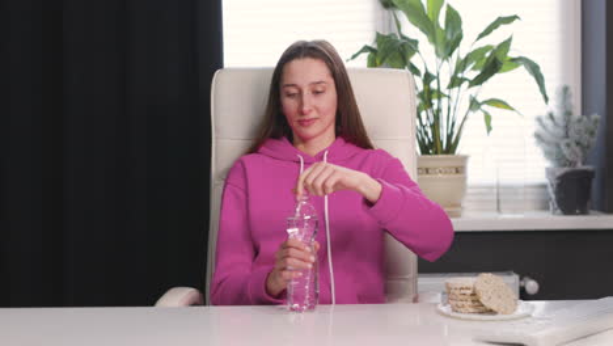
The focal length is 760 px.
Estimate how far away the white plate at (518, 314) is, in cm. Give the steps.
Opposite edges: (437, 311), (534, 309)
Actual size ≈ 14.5 cm
Apparent size = √((534 - 437)² + (311 - 309)²) = 97 px
Distance from the camera = focal length · actual size / apparent size = 760 · 14.5 / 97 = 113.6 cm
